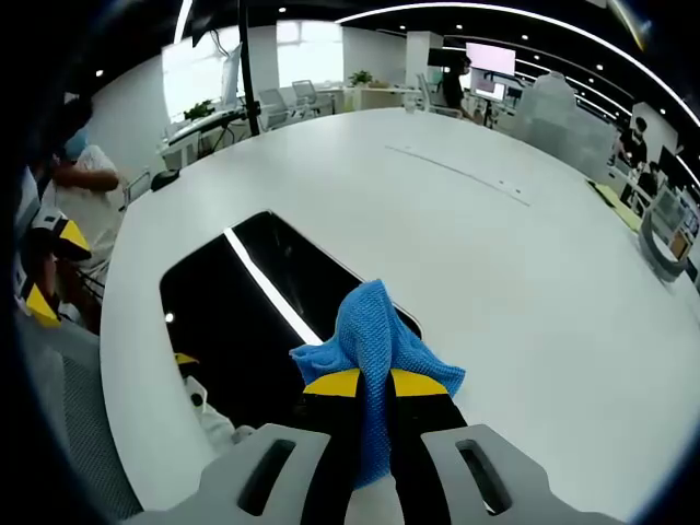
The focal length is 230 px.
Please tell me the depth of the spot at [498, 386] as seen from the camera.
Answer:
11.8 centimetres
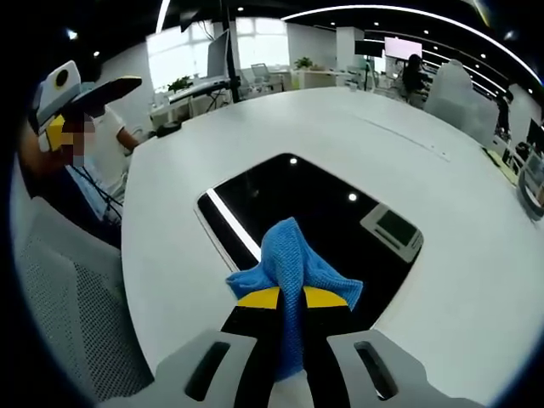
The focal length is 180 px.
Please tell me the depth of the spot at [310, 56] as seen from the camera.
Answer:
396.1 centimetres
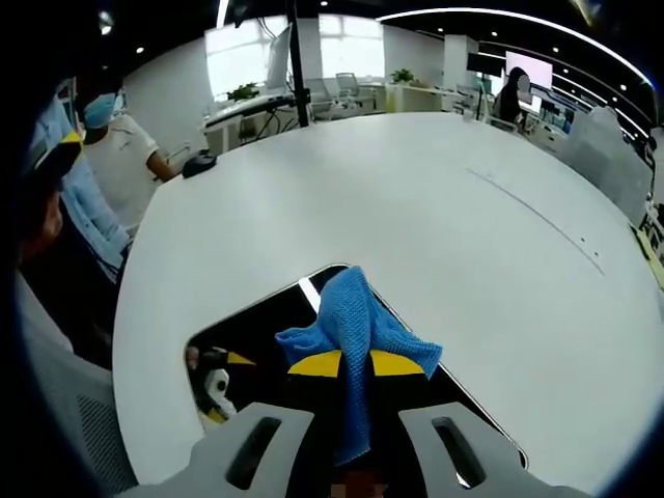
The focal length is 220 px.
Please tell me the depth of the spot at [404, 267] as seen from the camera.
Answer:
18.1 centimetres
